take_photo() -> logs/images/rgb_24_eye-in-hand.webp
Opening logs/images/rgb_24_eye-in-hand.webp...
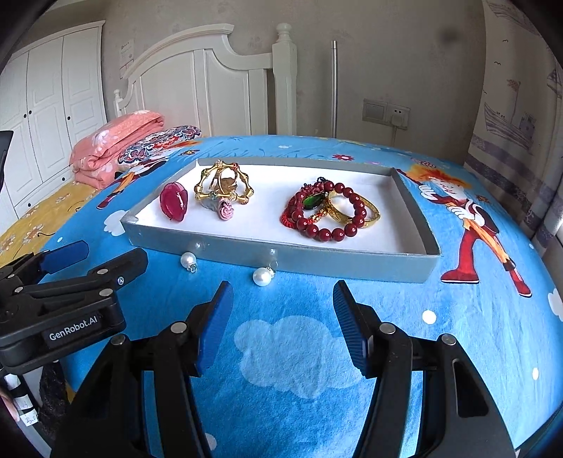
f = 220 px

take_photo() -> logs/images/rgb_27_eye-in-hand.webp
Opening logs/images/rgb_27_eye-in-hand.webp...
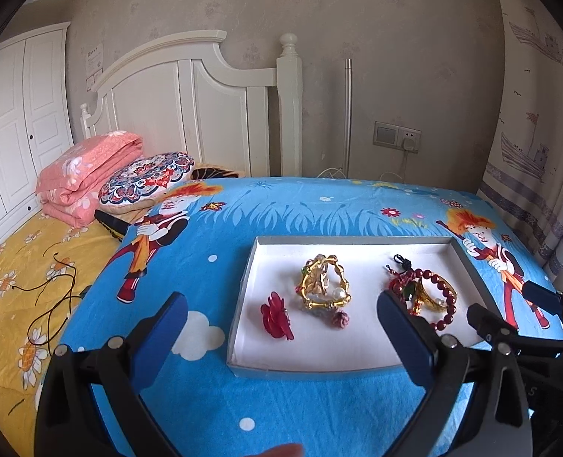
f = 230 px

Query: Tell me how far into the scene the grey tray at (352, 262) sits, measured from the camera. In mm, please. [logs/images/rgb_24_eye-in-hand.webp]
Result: Approx. 149 mm.
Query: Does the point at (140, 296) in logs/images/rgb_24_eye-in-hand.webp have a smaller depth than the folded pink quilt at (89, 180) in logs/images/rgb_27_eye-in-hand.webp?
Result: Yes.
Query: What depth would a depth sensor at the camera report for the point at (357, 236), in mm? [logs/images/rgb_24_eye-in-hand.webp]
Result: Approx. 199 mm.
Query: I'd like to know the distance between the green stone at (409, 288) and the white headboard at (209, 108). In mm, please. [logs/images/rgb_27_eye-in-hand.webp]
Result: Approx. 916 mm.
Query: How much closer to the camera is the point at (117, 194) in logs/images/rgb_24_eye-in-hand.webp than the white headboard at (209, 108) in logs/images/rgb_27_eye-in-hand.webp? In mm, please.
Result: 496 mm.
